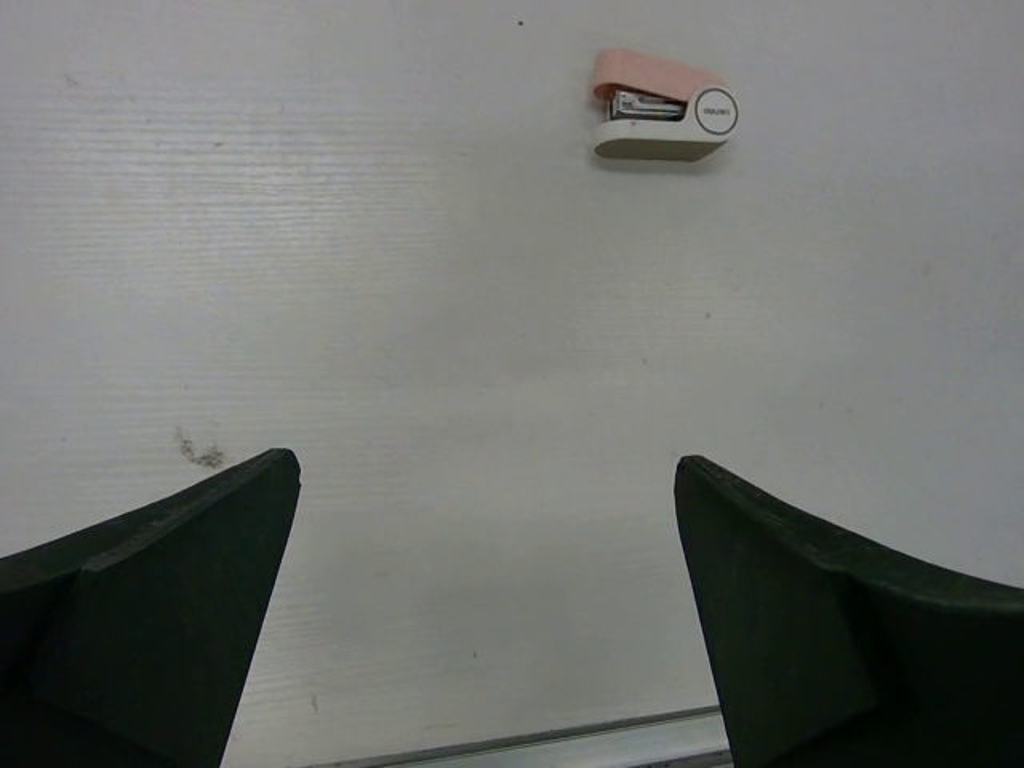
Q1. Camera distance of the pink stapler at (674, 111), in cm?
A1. 27.4

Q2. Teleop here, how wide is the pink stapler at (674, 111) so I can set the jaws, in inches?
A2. 2.3

